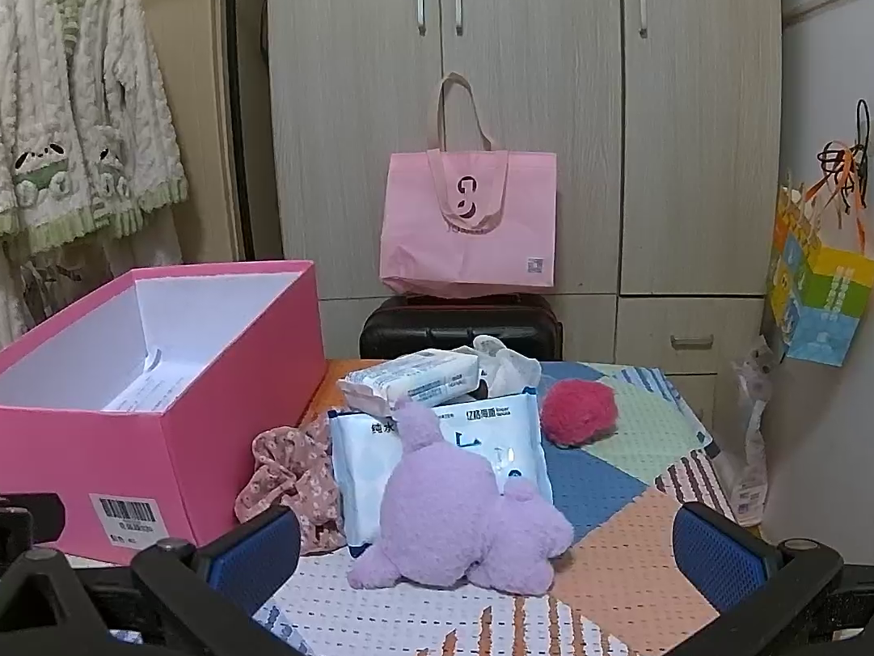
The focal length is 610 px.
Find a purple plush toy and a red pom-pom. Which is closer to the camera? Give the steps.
Purple plush toy: pixel (446, 516), depth ≈ 29.5 cm
Red pom-pom: pixel (576, 414), depth ≈ 43.4 cm
Depths: 29.5 < 43.4
Answer: purple plush toy
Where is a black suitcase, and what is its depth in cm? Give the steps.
Position in the image: (406, 323)
Edges: (365, 325), (561, 327)
Size in pixels = √((561 − 365)² + (327 − 325)²) = 196 px
Actual size ≈ 35.5 cm
Depth = focal length × actual size / size in pixels = 610 × 35.5 / 196 = 110.5 cm
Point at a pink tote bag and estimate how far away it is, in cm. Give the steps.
Position in the image: (469, 221)
Edges: (388, 181), (555, 190)
Size in pixels = √((555 − 388)² + (190 − 181)²) = 167 px
Actual size ≈ 31.1 cm
Depth = focal length × actual size / size in pixels = 610 × 31.1 / 167 = 113.6 cm
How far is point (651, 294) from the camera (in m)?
1.244
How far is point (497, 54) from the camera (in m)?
1.038
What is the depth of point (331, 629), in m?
0.283
